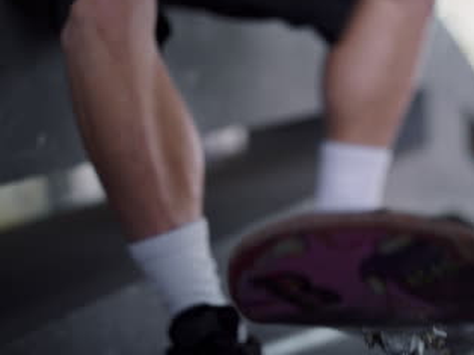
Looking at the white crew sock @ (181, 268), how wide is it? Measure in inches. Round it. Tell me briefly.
The real-world width of the white crew sock @ (181, 268) is close to 4 in.
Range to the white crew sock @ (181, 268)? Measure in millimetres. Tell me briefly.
The white crew sock @ (181, 268) sits 1614 mm from the camera.
